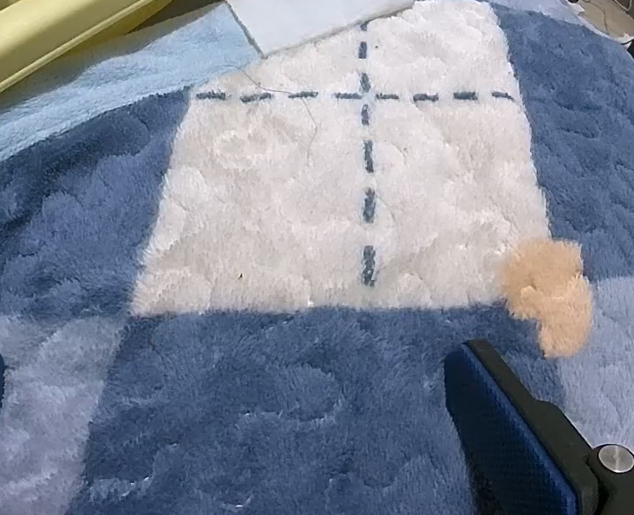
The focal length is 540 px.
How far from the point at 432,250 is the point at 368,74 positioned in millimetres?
71

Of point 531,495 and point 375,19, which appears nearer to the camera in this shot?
point 531,495

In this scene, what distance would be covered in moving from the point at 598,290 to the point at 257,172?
0.353ft

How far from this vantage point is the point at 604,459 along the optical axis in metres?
0.077

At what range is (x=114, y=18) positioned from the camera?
15.5 centimetres

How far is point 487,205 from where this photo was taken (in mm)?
154

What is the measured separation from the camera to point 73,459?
0.311 feet

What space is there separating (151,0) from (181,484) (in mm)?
152

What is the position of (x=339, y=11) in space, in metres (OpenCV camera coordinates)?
(0.011, -0.095, 0.194)

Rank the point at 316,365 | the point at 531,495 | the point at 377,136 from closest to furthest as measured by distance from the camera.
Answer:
the point at 531,495, the point at 316,365, the point at 377,136

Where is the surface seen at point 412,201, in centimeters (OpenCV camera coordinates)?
(2.7, -1.5, 15.1)

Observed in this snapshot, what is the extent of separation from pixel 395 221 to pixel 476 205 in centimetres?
2.7

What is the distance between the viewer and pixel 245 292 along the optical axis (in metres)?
0.127

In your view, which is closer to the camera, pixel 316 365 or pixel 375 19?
pixel 316 365

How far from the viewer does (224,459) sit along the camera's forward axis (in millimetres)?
102

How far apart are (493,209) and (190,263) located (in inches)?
3.49

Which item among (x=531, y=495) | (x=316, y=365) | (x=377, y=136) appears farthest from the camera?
(x=377, y=136)

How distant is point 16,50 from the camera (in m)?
0.131

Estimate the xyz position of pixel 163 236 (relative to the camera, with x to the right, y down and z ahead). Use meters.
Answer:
(-0.039, -0.005, 0.132)

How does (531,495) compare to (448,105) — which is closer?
(531,495)

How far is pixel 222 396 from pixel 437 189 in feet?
0.283

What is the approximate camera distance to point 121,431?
0.327ft

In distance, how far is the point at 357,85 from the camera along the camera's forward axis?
175 millimetres
